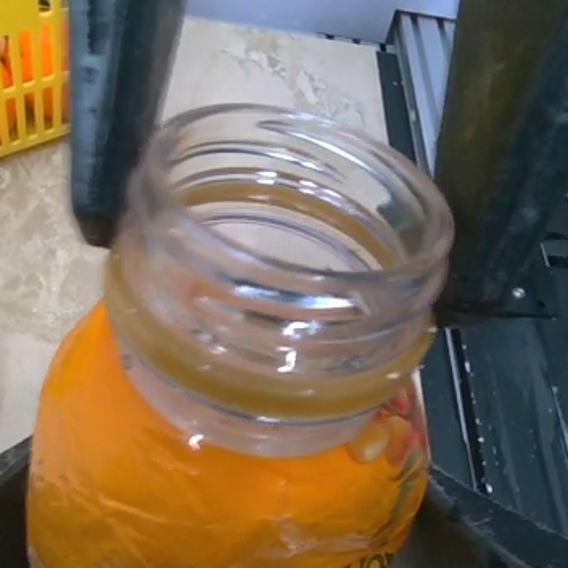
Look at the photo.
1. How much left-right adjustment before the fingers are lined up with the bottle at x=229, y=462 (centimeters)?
right 0.5 centimeters
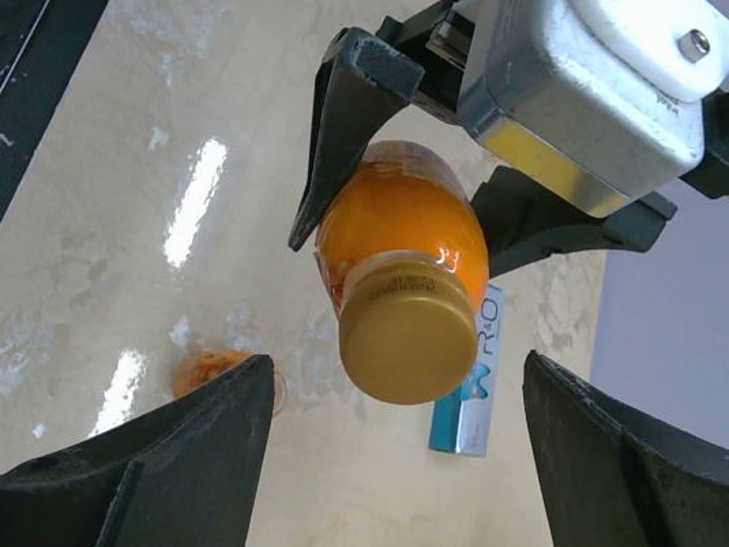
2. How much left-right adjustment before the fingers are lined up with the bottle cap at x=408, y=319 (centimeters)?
right 0.3 centimeters
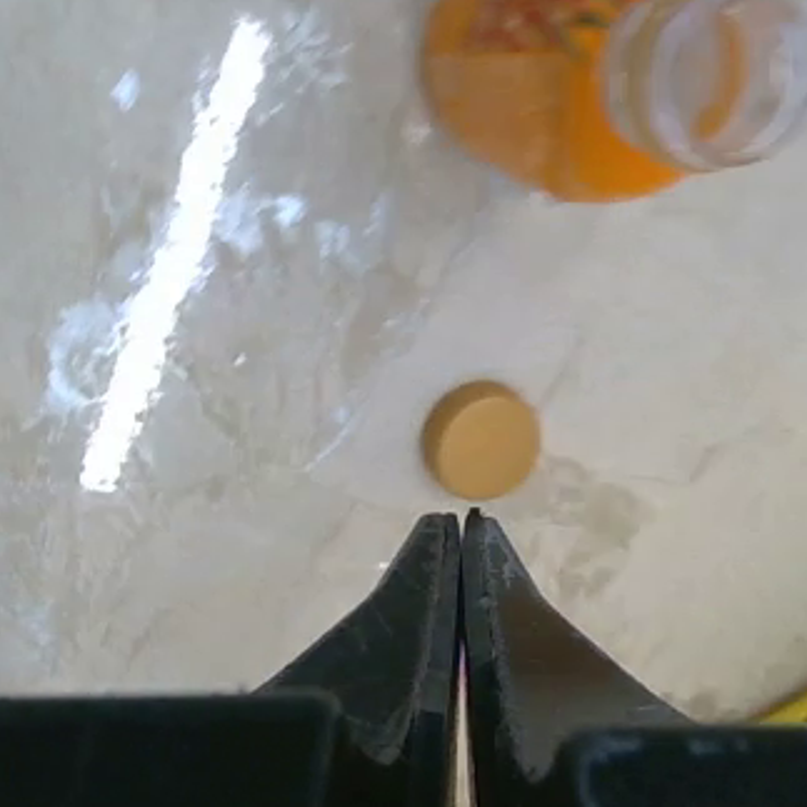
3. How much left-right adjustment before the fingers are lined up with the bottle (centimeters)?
right 3.1 centimeters
